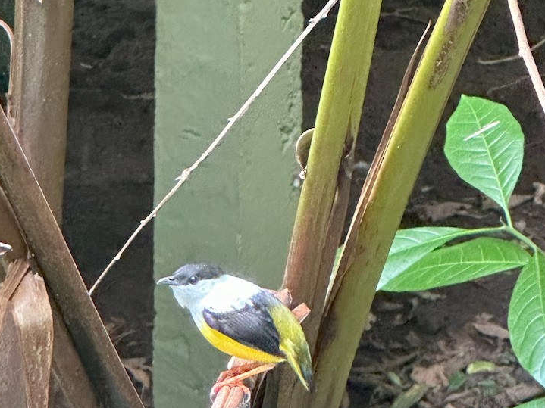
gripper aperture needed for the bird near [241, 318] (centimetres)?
4.6 cm.
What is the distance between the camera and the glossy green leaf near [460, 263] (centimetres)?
90.1 cm.
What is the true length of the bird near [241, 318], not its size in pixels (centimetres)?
10.5 cm.
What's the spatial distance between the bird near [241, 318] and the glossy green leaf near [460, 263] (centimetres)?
17.5 cm.
